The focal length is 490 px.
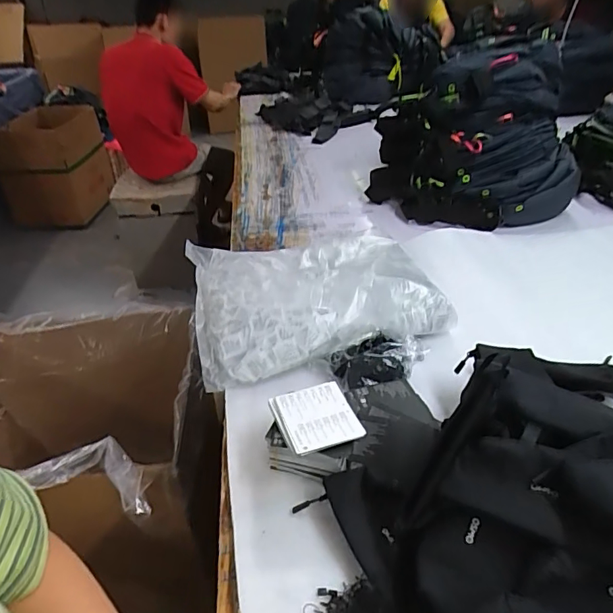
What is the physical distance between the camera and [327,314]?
0.833 metres

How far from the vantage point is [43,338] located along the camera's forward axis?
3.827 ft

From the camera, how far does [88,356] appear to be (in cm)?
120.8

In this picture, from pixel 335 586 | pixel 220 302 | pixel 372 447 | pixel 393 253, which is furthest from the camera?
pixel 393 253

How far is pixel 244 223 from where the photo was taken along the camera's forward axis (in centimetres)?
138.1

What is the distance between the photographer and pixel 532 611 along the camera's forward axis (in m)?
0.421

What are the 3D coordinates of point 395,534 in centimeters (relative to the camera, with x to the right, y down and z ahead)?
(10.1, 26.0, 55.2)

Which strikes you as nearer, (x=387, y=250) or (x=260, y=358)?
(x=260, y=358)

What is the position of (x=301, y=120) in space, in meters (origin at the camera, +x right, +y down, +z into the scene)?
(-0.022, -0.826, 2.154)

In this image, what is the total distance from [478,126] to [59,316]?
128.4 centimetres

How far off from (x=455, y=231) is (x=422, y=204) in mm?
175

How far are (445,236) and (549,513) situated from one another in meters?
0.812

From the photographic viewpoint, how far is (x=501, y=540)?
0.486 m

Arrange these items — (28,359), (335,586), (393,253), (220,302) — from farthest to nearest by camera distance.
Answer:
(28,359) > (393,253) > (220,302) > (335,586)

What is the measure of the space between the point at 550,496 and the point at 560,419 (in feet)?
0.348

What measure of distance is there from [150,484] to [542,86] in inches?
56.62

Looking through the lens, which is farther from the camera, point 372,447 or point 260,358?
point 260,358

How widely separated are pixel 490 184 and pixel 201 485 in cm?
103.7

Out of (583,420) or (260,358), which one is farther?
(260,358)

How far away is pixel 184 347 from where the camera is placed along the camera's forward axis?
4.130 feet

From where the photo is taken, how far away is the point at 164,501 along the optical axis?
0.887 m

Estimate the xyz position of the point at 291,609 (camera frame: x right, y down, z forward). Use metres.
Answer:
(-0.016, 0.322, 0.516)

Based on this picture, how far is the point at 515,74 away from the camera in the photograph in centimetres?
138.8
